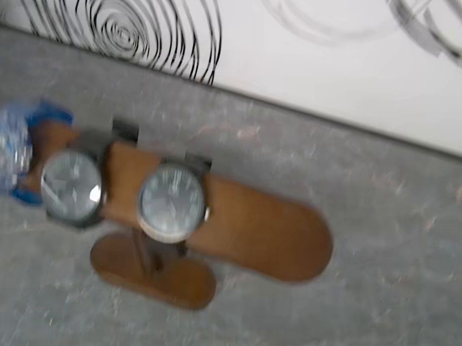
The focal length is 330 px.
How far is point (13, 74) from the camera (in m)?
0.47
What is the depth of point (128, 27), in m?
0.49
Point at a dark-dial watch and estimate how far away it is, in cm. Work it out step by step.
Position in the image: (73, 172)
Edges: (69, 225), (79, 135)
Span in pixels = √((79 − 69)² + (225 − 135)²) = 91 px
True span ≈ 5.1 cm
Depth = focal length × true span ÷ span in pixels = 330 × 5.1 ÷ 91 = 18.5 cm
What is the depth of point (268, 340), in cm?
31.0
